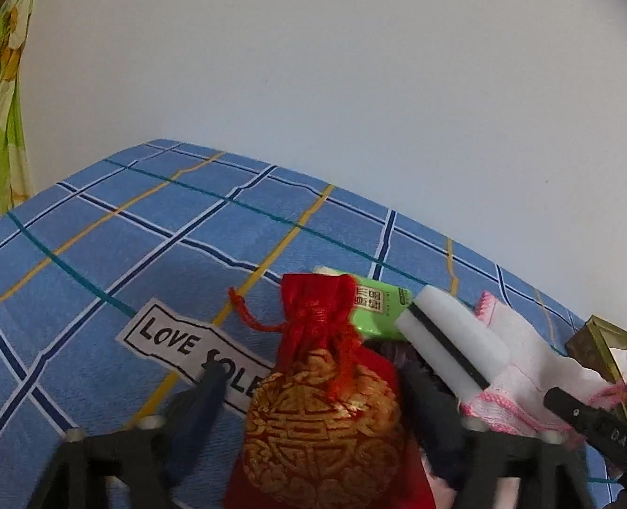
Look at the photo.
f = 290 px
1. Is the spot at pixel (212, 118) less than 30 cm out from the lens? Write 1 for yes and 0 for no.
0
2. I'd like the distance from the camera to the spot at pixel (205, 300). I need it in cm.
18.4
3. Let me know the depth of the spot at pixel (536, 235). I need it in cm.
31.0
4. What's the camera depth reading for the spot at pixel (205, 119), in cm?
37.4
